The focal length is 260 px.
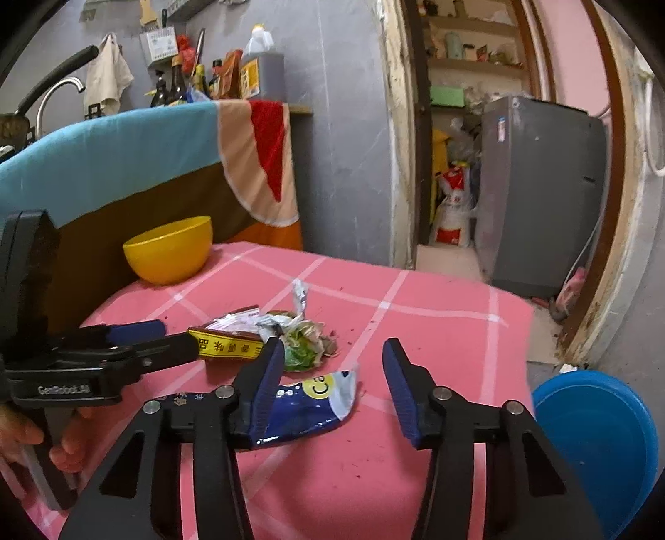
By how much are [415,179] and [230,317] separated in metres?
0.59

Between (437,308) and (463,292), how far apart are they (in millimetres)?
39

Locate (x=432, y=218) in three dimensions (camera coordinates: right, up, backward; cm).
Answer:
(63.5, 36.5, -146.6)

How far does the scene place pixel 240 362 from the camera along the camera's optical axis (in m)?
0.19

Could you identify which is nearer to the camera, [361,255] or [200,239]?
[200,239]

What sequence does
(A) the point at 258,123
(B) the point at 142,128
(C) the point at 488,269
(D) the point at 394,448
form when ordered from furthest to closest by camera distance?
(C) the point at 488,269 > (A) the point at 258,123 > (B) the point at 142,128 > (D) the point at 394,448

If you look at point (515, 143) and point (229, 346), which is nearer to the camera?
point (229, 346)

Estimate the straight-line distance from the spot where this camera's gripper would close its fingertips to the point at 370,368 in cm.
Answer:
6.6

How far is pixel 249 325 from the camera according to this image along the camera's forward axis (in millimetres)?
193

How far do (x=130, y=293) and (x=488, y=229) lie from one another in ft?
4.23

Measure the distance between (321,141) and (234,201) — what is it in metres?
0.31

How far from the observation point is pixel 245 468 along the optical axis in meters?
0.11

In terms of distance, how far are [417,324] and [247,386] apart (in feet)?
0.55

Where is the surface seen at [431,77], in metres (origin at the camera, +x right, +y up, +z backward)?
(0.700, 1.377, -1.259)

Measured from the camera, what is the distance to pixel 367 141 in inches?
22.29

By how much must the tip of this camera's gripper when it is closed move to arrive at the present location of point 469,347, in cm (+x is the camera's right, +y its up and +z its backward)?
(10.5, -1.7, -4.0)

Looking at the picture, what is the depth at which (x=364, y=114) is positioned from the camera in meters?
0.53

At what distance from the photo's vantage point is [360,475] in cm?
10.7

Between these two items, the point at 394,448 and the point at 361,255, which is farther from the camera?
the point at 361,255

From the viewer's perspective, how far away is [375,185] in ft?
2.04

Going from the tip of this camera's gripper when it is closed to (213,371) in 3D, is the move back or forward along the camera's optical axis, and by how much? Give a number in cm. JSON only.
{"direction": "forward", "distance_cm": 5.3}

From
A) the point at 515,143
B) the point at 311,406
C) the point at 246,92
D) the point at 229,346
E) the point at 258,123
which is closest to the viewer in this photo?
the point at 311,406

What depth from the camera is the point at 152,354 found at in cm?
11.1

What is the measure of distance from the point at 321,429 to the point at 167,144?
390mm

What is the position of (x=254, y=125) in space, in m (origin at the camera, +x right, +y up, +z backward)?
(-0.144, 0.290, -0.412)

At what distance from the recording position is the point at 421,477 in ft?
0.32

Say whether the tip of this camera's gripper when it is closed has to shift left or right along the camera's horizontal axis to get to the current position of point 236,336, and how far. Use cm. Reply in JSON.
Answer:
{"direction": "left", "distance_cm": 6.9}
